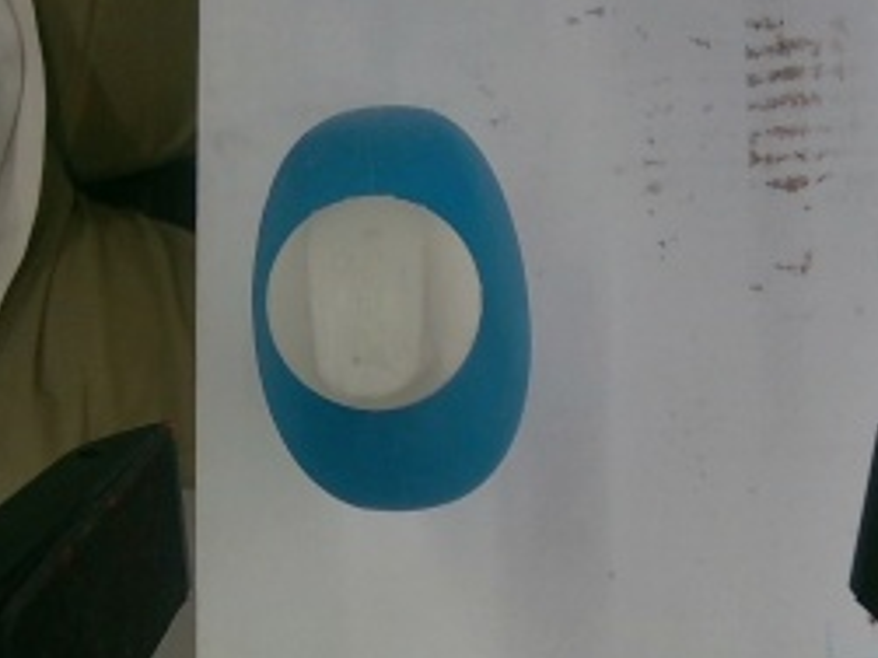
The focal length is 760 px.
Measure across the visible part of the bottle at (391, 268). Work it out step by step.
Real size ≈ 8.1 cm
Edge pixels: (391, 106), (391, 509)
Size in pixels = 509 - 106 = 403 px
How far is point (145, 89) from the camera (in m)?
0.453
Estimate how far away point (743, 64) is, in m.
0.309
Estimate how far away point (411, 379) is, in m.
0.109
